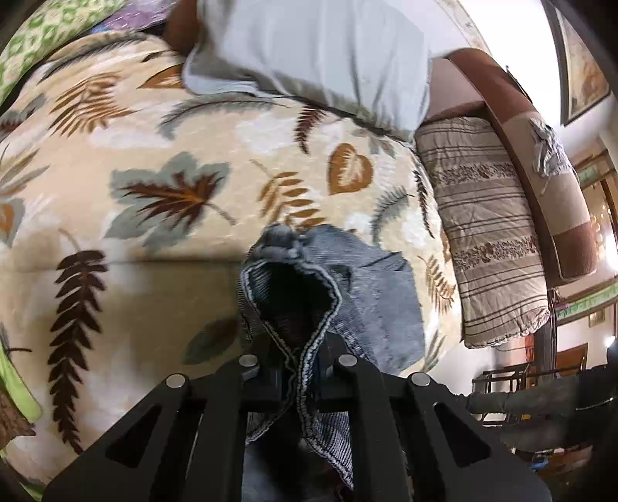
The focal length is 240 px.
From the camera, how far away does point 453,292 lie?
50.7cm

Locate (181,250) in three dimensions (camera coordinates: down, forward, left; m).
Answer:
(-0.003, 0.226, 0.119)

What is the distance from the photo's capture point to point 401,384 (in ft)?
0.224

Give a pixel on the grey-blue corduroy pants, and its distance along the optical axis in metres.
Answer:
[370,301], 0.305 metres

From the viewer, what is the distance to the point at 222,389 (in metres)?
0.065

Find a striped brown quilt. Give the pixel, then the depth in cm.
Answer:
(491, 231), 51.8 cm

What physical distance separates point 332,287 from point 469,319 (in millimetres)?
610

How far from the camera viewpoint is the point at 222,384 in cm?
6.7

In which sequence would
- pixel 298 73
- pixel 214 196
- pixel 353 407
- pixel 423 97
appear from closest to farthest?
pixel 353 407
pixel 214 196
pixel 298 73
pixel 423 97

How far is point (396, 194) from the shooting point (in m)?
0.499

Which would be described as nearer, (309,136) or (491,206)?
(309,136)

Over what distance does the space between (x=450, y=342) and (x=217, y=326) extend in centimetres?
53.3

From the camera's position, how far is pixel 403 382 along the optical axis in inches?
2.74

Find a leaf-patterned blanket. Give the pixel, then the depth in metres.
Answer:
(162,201), 0.229 metres

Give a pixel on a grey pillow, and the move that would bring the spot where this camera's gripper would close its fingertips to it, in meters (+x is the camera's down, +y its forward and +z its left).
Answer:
(317, 58), offset (-0.393, 0.197, -0.037)

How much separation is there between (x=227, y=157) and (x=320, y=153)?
0.179 meters

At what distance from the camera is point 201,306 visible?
21.9 cm

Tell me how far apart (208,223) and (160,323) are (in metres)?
0.120

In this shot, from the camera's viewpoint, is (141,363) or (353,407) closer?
(353,407)

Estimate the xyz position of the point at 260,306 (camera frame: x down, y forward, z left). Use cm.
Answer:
(2.5, 11.0, 1.7)

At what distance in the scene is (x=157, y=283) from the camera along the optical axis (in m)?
0.202
